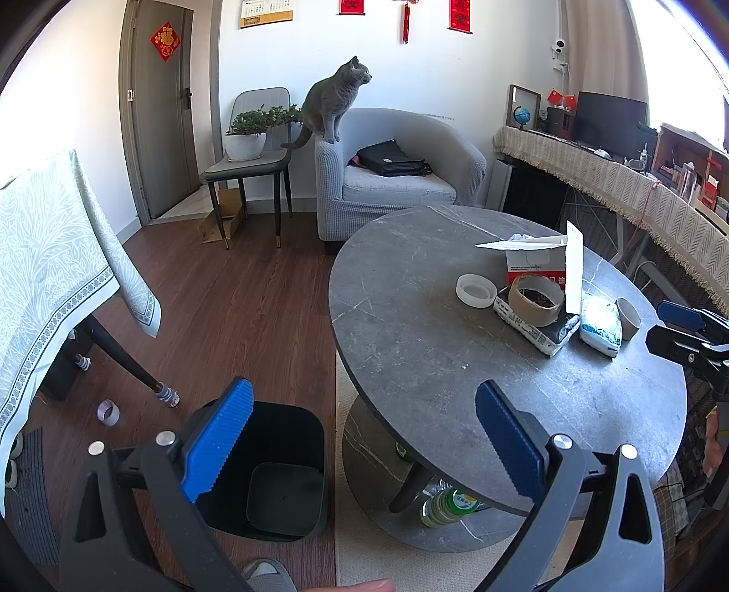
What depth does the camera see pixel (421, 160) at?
Depth: 46.7 in.

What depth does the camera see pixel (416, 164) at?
Depth: 46.4 in.

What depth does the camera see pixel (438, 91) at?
Depth: 48.8 in.

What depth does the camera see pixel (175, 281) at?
Depth: 43.9 in.

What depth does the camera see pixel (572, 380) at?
Depth: 6.9 in.

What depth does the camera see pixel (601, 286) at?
Depth: 11.3 in.

